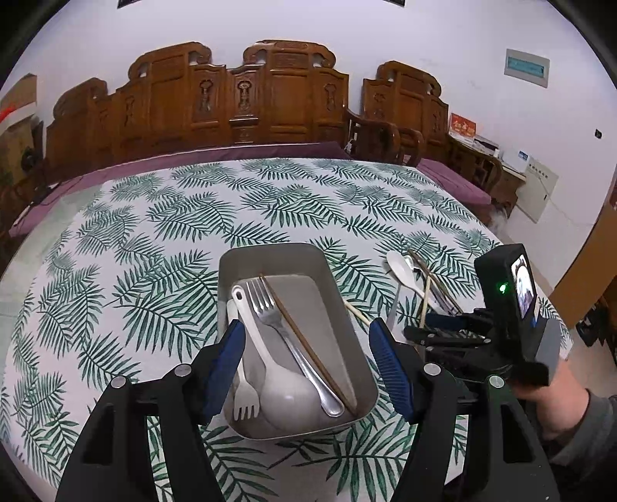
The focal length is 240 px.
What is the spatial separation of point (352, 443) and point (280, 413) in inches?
2.97

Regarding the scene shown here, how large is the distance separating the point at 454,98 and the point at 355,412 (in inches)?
79.62

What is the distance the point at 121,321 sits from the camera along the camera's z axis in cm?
23.0

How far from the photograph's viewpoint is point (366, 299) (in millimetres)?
306

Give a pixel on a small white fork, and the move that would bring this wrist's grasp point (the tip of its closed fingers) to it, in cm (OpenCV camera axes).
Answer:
(242, 397), offset (-6.2, 9.3, 6.2)

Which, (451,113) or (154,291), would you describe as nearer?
(154,291)

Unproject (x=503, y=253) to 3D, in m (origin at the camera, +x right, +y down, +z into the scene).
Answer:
(0.152, -0.007, 0.139)

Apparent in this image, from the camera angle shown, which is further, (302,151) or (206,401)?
(302,151)

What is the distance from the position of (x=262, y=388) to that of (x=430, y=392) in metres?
0.17

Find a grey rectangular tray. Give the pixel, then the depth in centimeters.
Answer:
(228, 266), 26.9 centimeters

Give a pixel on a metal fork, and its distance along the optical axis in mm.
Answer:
(287, 336), 251 mm

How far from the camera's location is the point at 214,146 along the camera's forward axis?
1.12m

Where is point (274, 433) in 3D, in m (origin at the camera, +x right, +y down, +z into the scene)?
(-0.031, 0.154, 0.172)

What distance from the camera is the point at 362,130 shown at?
102.4 centimetres

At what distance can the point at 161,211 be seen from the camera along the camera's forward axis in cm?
41.9

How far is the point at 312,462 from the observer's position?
155 mm

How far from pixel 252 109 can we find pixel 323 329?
126.5 cm

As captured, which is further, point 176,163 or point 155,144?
point 155,144

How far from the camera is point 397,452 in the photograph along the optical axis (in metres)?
0.16

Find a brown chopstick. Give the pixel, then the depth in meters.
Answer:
[307,345], 0.244 meters

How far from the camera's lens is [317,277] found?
0.31 m

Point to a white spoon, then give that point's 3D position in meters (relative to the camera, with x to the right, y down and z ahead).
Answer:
(269, 370), at (-0.036, 0.101, 0.204)
